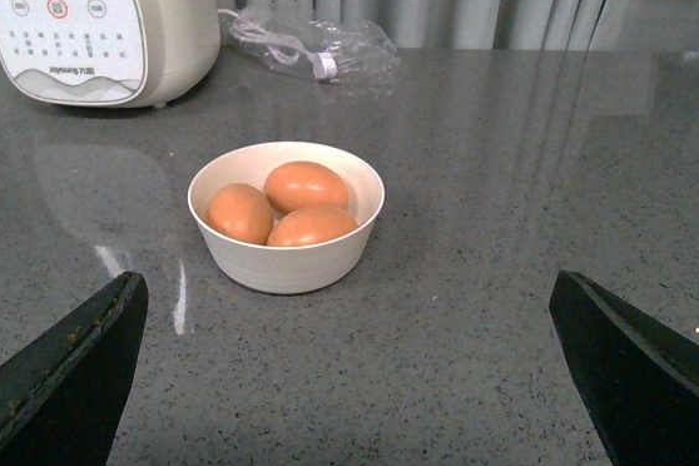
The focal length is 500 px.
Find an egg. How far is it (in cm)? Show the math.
Location: (238, 212)
Endpoints: (212, 199), (272, 225)
Size in pixels = sqrt((272 - 212)**2 + (225 - 199)**2) = 65 px
Actual size ~ 4.1 cm
Distance from the camera = focal length * actual size / size in pixels = 500 * 4.1 / 65 = 31.5 cm
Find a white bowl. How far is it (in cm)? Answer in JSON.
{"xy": [305, 268], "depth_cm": 27.2}
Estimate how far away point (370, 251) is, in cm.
32.8
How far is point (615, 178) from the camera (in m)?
0.406
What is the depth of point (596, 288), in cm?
9.1
